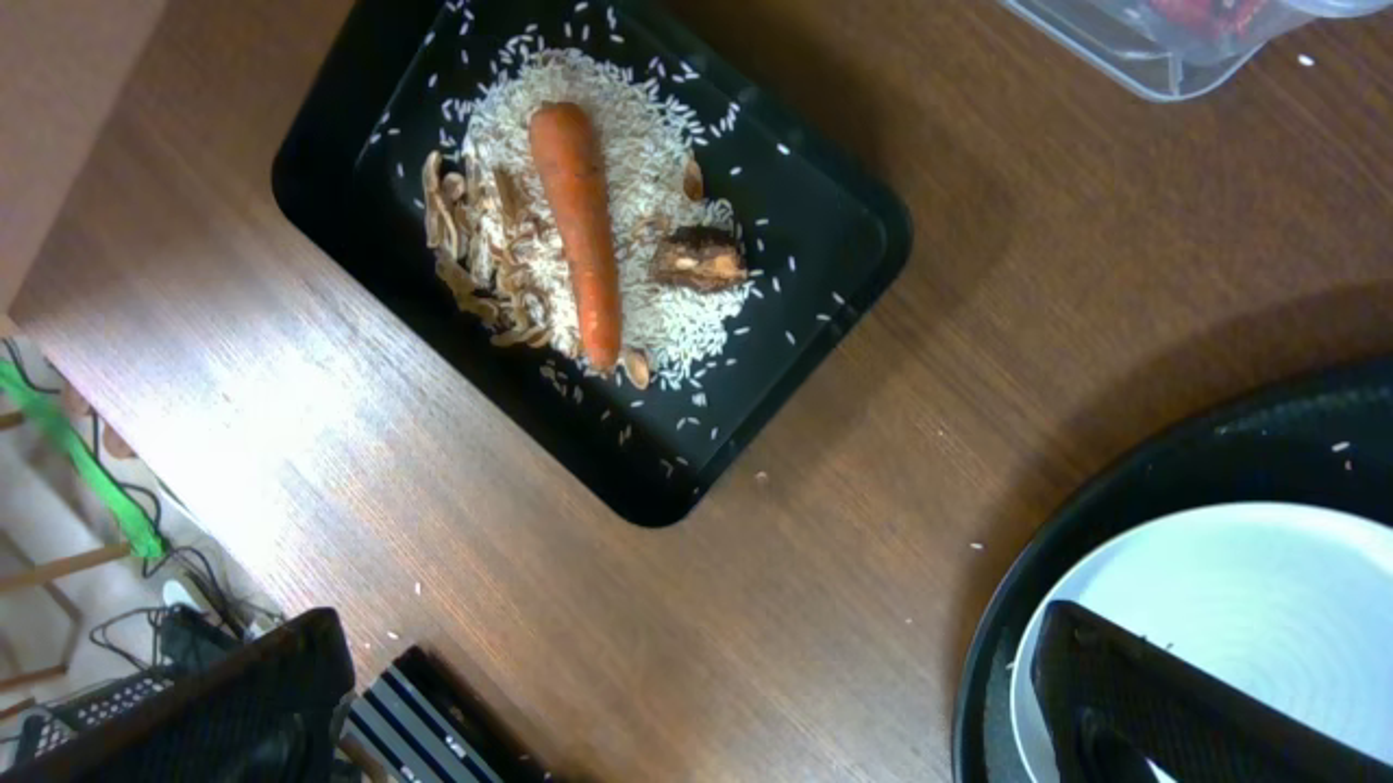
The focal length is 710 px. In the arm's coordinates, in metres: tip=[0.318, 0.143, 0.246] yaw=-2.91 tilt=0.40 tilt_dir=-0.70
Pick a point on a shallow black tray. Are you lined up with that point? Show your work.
Shallow black tray: pixel (371, 122)
Where the gripper would land: (827, 393)
Offset right in the image ≈ -0.241 m
Offset up in the image ≈ 0.135 m
Image right, in the arm's axes = (cos(yaw), sin(yaw)) = (cos(-2.91), sin(-2.91)) = (-0.973, -0.230)
Image up, in the arm's axes = (-sin(yaw), cos(yaw)) = (0.230, -0.973)
Move = offset right · image right + offset up · image up = -0.241 · (-0.973, -0.230) + 0.135 · (0.230, -0.973) = (0.266, -0.076) m
New position = tip + move = (0.318, 0.143) + (0.266, -0.076) = (0.584, 0.067) m
Distance to move = √(0.266² + (-0.076)²) = 0.277 m
Lined up (within 0.02 m)? 0.277 ≥ 0.02, so no
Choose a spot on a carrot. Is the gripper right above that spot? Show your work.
Carrot: pixel (562, 140)
Where the gripper would land: (827, 393)
Offset right in the image ≈ -0.120 m
Offset up in the image ≈ 0.116 m
Image right, in the arm's axes = (cos(yaw), sin(yaw)) = (cos(-2.91), sin(-2.91)) = (-0.973, -0.230)
Image up, in the arm's axes = (-sin(yaw), cos(yaw)) = (0.230, -0.973)
Move = offset right · image right + offset up · image up = -0.120 · (-0.973, -0.230) + 0.116 · (0.230, -0.973) = (0.143, -0.085) m
New position = tip + move = (0.318, 0.143) + (0.143, -0.085) = (0.461, 0.058) m
Distance to move = √(0.143² + (-0.085)²) = 0.166 m
Lined up (within 0.02 m)? 0.166 ≥ 0.02, so no
